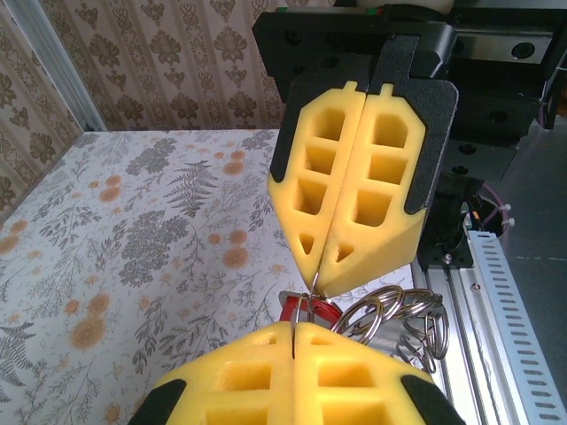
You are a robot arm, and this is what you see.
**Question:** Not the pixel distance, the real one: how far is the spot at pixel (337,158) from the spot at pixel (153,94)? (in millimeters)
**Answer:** Around 814 mm

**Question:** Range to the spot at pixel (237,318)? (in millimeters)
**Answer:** Around 455 mm

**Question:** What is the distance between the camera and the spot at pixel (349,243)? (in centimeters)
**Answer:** Around 10.2 cm

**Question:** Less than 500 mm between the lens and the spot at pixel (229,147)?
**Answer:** No

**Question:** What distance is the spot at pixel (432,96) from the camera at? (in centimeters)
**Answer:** Around 9.9 cm

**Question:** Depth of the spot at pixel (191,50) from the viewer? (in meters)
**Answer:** Around 0.716 m

